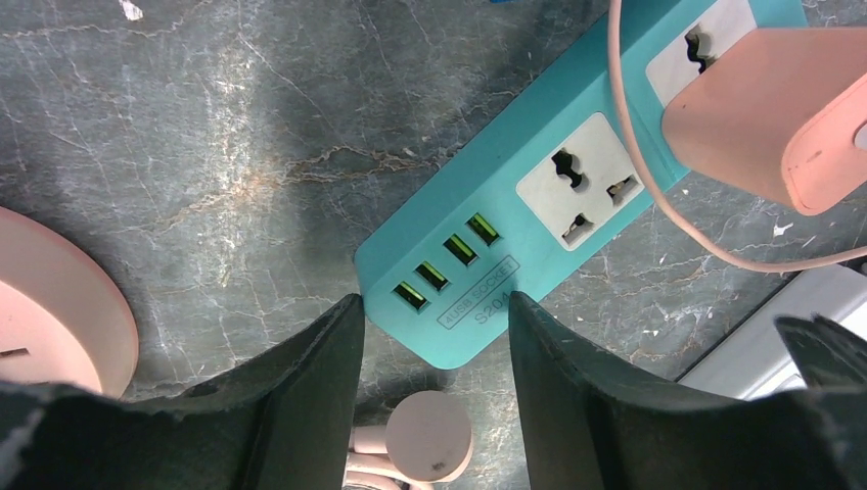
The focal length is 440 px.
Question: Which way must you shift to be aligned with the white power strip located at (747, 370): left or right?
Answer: right

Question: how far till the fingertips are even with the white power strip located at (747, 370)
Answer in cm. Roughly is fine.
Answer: approximately 1 centimeter

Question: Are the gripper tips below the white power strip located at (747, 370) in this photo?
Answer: no

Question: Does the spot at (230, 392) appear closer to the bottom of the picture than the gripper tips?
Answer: yes

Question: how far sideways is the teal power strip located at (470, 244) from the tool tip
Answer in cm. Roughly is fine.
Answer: right 1 centimeter

